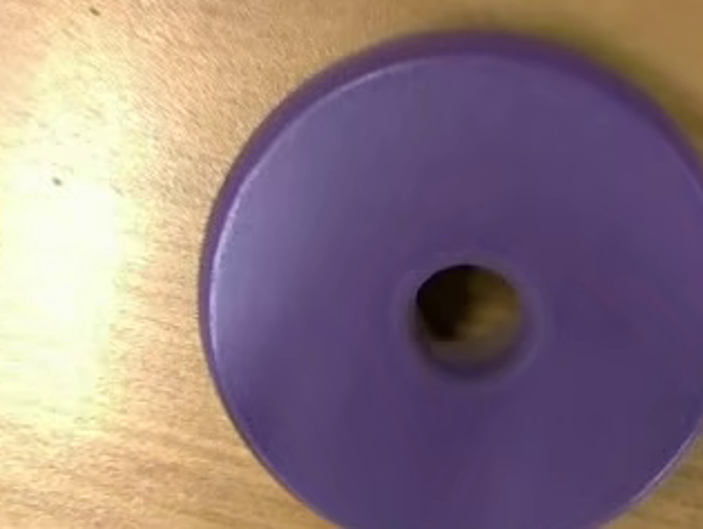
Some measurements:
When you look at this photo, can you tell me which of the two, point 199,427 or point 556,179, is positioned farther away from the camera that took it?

point 199,427

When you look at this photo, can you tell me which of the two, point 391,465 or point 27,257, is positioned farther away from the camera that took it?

point 27,257

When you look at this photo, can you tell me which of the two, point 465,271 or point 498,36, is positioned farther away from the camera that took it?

point 465,271

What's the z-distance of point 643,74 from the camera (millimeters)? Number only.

127

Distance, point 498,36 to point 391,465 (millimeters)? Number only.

62

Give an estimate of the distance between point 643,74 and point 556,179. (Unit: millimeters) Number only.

29

